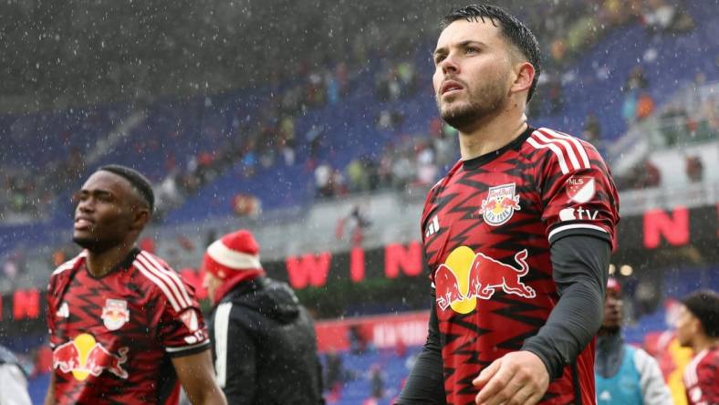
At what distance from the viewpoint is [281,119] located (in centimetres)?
2386

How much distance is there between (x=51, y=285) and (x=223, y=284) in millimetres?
1288

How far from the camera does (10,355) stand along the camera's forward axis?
461cm

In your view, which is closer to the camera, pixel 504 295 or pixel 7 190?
pixel 504 295

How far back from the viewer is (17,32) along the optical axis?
25.5 meters

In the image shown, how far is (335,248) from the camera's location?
18.7 m

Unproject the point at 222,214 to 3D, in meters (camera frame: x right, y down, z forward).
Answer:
(-2.99, 0.27, 22.47)

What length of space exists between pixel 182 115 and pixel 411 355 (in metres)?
10.8

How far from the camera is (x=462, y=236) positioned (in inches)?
103

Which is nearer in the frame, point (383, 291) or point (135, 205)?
point (135, 205)

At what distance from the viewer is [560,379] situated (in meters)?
2.44

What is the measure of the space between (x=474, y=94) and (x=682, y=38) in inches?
705

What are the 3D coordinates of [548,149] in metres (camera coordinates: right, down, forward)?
(0.46, -0.13, 2.51)

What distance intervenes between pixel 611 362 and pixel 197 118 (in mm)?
21027

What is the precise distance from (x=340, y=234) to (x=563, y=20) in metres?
6.41

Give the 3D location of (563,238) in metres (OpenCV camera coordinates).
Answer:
(0.45, 0.08, 2.29)

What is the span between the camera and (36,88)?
26766mm

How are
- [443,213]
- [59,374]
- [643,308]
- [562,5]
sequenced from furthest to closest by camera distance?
[562,5] → [643,308] → [59,374] → [443,213]

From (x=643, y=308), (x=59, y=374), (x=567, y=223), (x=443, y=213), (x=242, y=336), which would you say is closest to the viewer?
(x=567, y=223)

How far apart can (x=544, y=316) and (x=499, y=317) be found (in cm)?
11

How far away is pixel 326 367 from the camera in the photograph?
17875mm

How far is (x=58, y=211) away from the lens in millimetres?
24000

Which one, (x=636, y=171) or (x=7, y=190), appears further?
(x=7, y=190)
